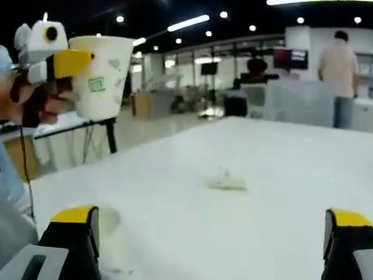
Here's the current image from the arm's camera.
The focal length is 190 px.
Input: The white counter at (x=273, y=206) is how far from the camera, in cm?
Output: about 36.2 cm
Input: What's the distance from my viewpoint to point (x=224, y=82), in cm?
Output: about 573.3 cm
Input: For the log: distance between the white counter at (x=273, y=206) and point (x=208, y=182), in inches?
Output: about 7.1 in
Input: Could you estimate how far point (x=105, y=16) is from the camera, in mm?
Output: about 572 mm
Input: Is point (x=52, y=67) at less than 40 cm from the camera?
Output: yep
